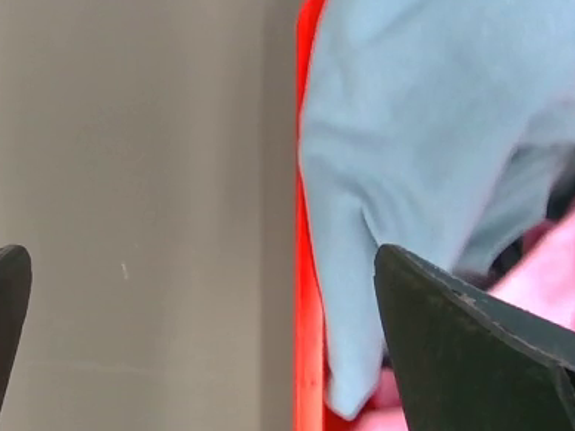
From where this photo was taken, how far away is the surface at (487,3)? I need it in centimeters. 22.1
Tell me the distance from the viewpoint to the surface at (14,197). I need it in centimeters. 33.6
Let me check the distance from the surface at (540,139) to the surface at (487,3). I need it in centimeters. 7.9
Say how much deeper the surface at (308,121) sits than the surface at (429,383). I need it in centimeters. 13.7
